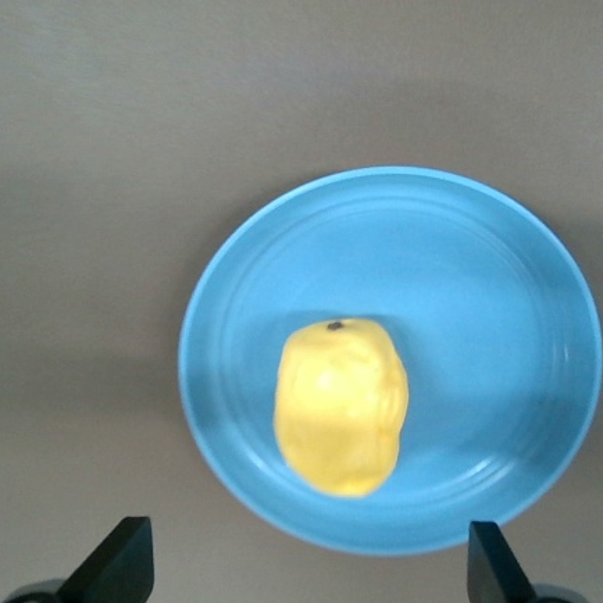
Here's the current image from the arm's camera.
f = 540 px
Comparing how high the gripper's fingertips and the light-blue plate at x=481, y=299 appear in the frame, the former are lower.
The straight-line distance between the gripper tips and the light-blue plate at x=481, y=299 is 141 millimeters.
